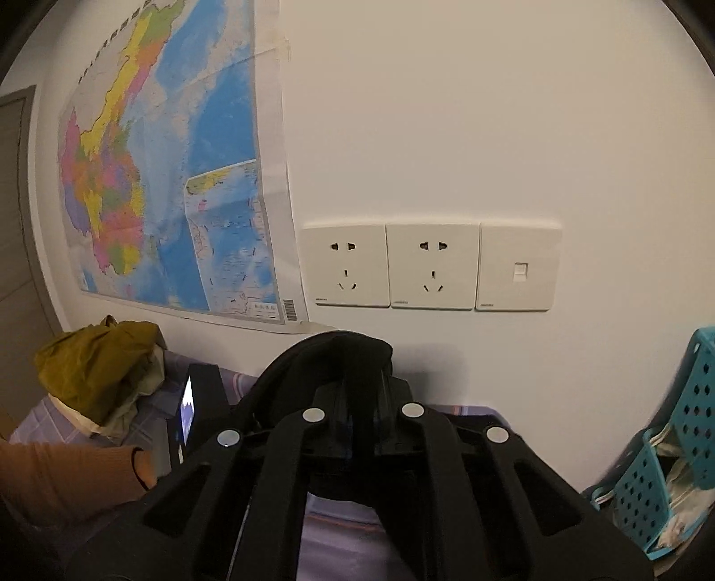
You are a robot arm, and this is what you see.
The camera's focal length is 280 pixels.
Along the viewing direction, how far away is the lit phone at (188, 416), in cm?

17

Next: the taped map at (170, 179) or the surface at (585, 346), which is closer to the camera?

surface at (585, 346)

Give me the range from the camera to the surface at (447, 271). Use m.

0.23

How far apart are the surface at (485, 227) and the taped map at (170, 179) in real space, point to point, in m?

0.39

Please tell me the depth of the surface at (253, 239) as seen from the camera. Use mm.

290

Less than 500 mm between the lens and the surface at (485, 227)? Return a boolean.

true

